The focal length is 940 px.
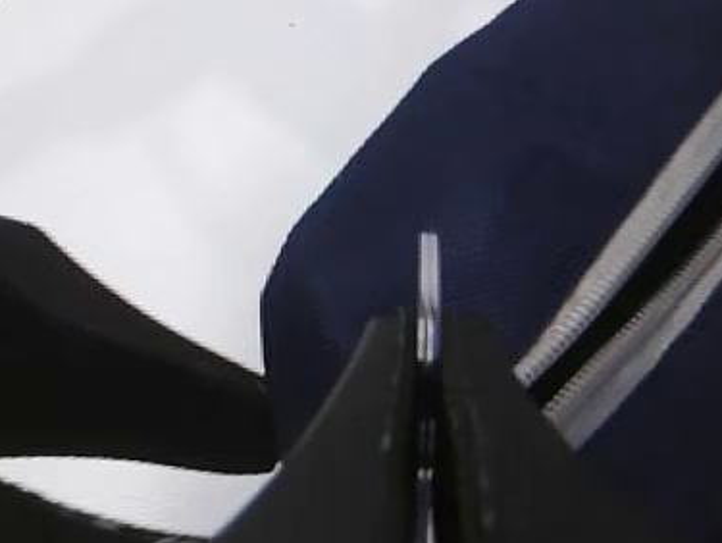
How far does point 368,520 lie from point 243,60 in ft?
1.70

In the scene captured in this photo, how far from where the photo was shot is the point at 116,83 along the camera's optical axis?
1.969 feet

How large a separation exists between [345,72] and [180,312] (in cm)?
16.4

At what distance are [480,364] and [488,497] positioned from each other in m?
0.02

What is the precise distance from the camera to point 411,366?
4.03 inches

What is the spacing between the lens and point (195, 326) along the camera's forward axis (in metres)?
0.48

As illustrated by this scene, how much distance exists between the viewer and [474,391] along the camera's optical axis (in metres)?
0.10

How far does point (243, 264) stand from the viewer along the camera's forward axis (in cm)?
48.9

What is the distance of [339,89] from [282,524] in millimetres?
469

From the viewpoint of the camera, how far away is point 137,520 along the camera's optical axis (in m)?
0.44

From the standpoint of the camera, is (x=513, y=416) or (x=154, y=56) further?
(x=154, y=56)

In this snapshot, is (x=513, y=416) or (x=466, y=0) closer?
(x=513, y=416)

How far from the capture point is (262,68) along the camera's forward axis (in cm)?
56.1

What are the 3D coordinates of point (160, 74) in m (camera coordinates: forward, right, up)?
(0.590, -0.124, 0.123)

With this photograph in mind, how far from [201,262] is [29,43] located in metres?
0.26

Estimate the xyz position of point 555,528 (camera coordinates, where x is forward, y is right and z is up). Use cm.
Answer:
(7.5, 1.5, -2.0)

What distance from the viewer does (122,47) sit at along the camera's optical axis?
2.021 ft

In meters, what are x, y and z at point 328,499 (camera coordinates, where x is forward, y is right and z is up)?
(0.080, -0.003, -0.019)

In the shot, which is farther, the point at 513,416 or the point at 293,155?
the point at 293,155

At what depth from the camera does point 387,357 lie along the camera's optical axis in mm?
104
